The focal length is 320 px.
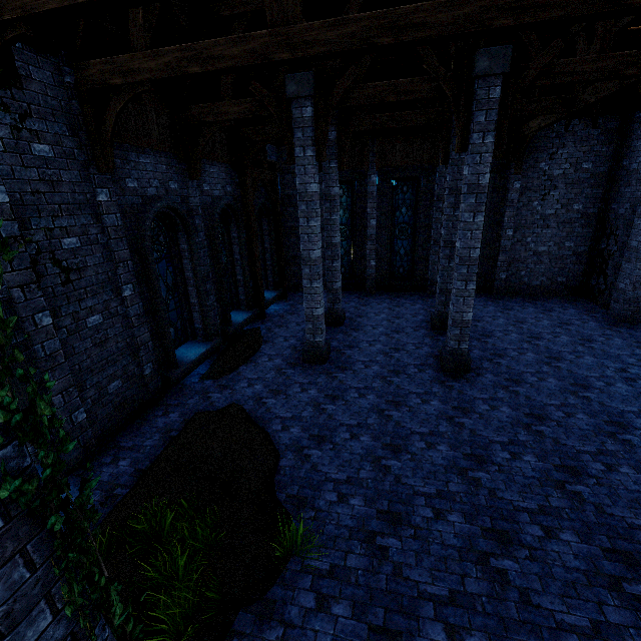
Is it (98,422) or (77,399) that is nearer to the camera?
(77,399)

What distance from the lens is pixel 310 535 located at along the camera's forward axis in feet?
14.7

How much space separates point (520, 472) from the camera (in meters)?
5.61

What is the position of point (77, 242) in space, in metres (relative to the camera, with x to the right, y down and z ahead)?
(-4.50, -1.44, 5.94)

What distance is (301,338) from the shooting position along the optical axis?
454 inches

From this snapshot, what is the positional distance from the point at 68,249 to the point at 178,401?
4162 mm

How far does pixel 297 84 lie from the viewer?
284 inches

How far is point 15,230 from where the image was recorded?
16.1 ft

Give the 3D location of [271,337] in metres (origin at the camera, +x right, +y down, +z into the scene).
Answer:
(-1.78, 0.61, 11.73)

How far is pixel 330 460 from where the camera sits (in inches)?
238

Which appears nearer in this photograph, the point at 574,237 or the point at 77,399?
the point at 77,399

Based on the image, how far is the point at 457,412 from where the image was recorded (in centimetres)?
723

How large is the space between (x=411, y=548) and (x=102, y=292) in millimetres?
7089

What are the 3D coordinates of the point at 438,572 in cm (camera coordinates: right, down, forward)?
(153, 328, 418)

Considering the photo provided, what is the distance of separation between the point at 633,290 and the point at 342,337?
33.8 feet

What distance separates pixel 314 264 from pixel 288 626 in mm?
7067

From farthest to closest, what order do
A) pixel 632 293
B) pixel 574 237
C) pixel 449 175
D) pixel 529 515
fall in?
pixel 574 237, pixel 632 293, pixel 449 175, pixel 529 515

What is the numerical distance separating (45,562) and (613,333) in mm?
14593

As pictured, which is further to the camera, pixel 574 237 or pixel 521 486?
pixel 574 237

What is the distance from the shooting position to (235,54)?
4977mm

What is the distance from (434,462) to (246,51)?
754 cm

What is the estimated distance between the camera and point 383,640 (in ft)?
11.7

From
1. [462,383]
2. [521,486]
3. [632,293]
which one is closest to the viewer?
[521,486]
